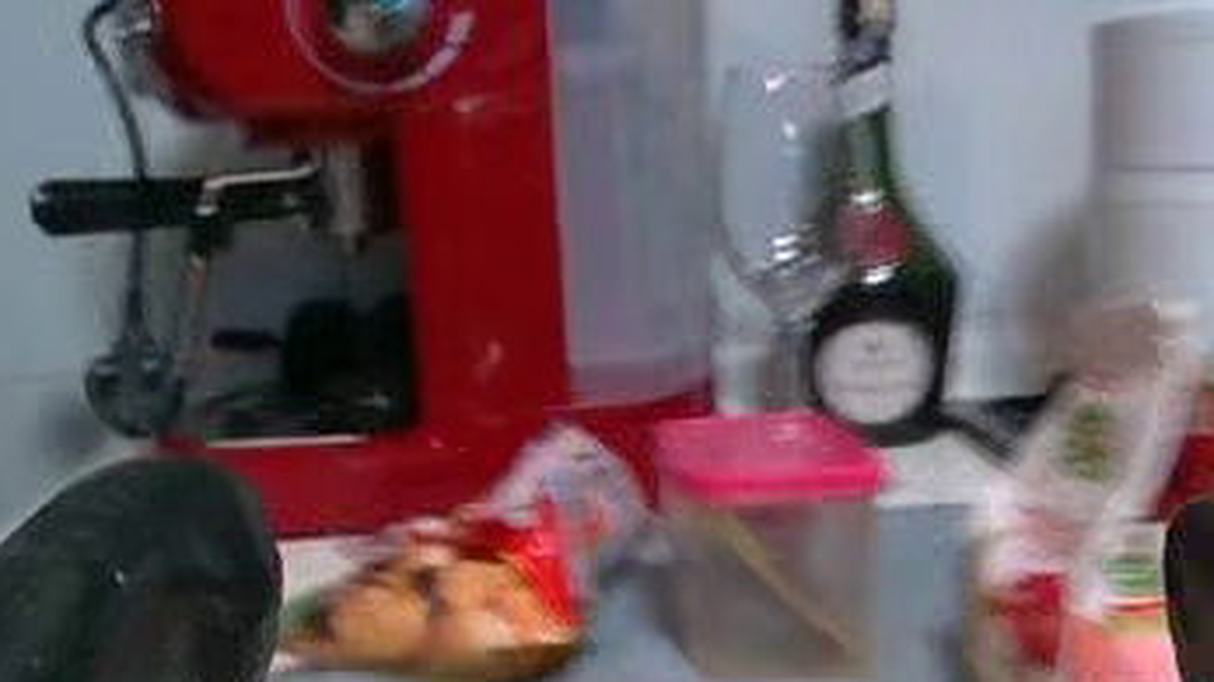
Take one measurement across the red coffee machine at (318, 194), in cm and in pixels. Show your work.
Actual size ~ 32.1 cm
Edge pixels: (36, 192), (708, 197)
Apparent size = sqrt((708 - 36)**2 + (197 - 192)**2) = 672 px
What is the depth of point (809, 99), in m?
0.757
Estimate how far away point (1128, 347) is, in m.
0.349
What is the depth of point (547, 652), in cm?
41.5
